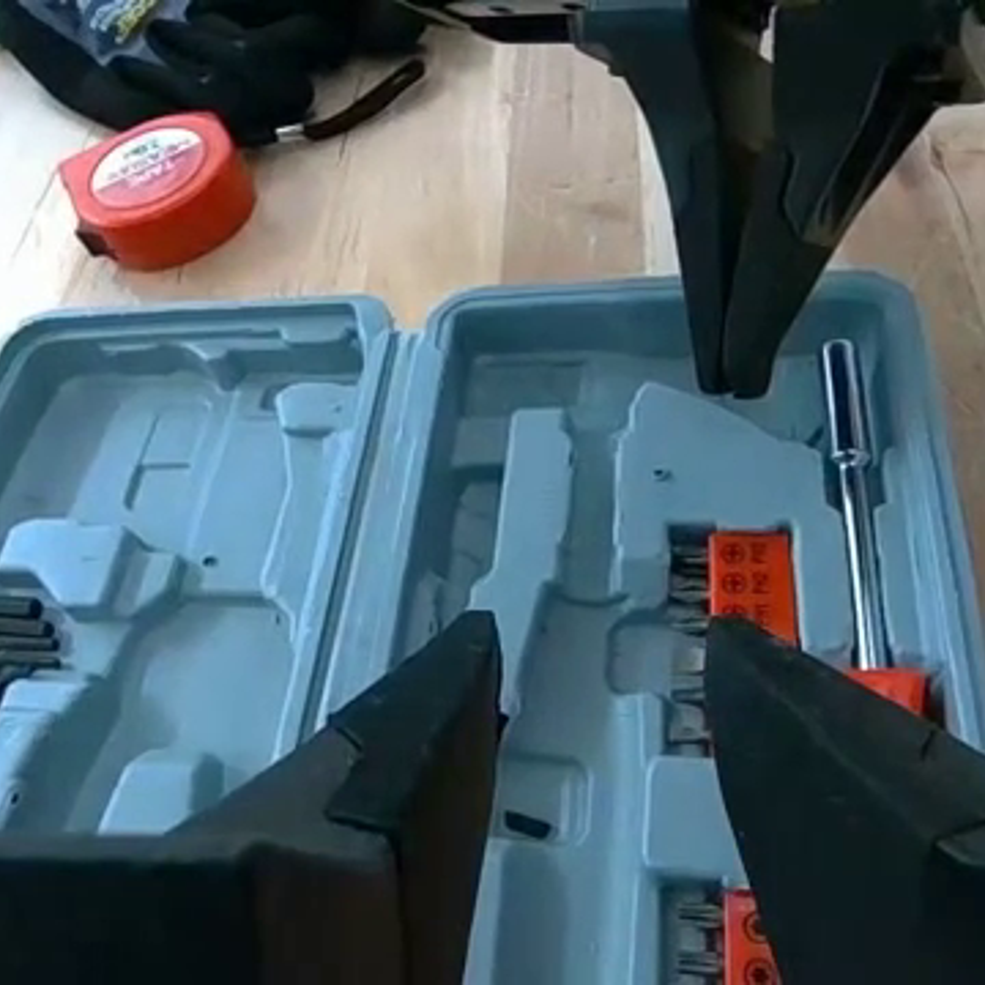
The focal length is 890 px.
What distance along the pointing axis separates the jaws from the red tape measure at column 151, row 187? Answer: About 216 millimeters
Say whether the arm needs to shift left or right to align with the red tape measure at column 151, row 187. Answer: Left
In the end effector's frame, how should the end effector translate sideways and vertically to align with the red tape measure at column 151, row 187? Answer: 135 millimeters left / 53 millimeters up
